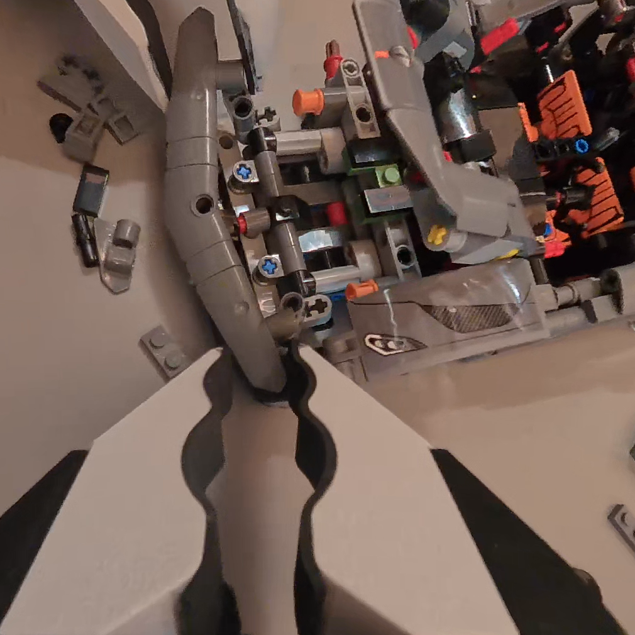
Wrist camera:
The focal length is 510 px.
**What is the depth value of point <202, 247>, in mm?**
Approx. 147 millimeters

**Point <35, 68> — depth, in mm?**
Approx. 172 millimeters

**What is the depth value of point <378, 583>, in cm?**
Approx. 6.6 centimeters

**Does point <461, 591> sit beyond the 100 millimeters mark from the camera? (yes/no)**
No

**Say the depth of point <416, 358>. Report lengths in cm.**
Approx. 14.5 centimeters

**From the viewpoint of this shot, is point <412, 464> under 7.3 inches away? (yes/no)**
Yes

